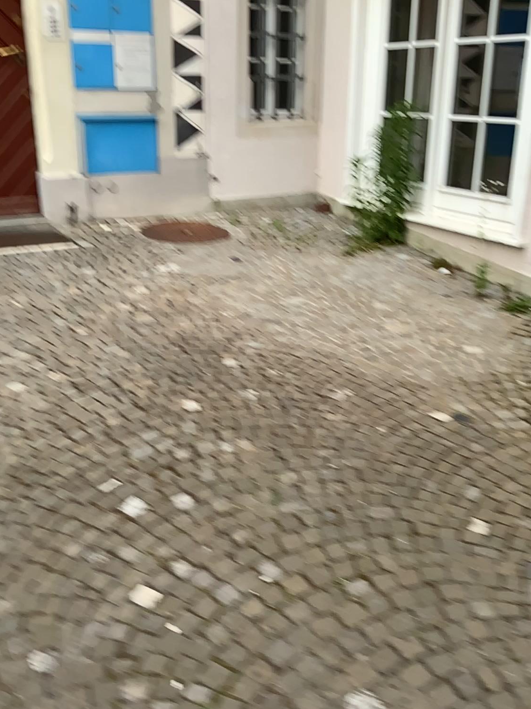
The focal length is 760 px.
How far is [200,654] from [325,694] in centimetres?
34

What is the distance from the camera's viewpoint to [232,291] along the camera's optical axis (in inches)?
181

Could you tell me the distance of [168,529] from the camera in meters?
2.47

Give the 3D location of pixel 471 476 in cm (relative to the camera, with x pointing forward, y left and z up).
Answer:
(285, -77, -46)

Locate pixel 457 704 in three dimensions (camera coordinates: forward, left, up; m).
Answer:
(1.86, -0.48, -0.87)

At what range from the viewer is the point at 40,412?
314 centimetres

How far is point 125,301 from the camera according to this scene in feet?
14.2

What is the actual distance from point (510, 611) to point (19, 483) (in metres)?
1.68

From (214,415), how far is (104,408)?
46 cm

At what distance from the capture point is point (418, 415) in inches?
129

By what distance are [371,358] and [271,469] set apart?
45.9 inches

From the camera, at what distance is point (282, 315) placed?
4.27 metres

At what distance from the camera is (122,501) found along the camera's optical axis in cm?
260

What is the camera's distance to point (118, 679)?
75.0 inches

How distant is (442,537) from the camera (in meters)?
2.49

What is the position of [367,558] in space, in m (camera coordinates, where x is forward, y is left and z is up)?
(2.37, -0.32, -0.64)

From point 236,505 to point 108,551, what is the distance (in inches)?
18.5
